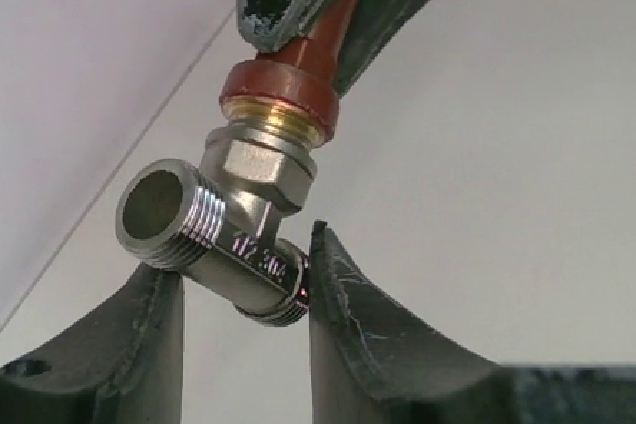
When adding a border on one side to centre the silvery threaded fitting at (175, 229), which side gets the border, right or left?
Left

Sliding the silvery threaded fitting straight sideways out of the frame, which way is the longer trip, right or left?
Right

